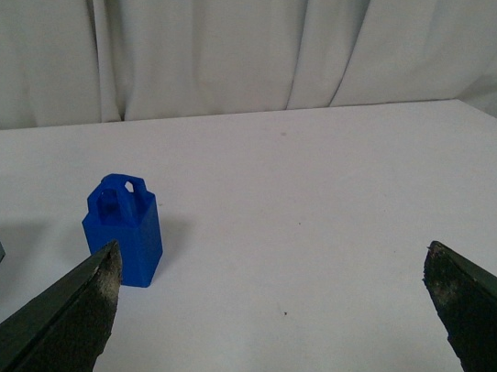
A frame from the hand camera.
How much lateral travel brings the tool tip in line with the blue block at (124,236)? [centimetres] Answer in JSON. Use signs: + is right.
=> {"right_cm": -9.5}
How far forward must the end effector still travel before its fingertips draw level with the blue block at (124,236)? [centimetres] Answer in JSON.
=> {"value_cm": 14.3}
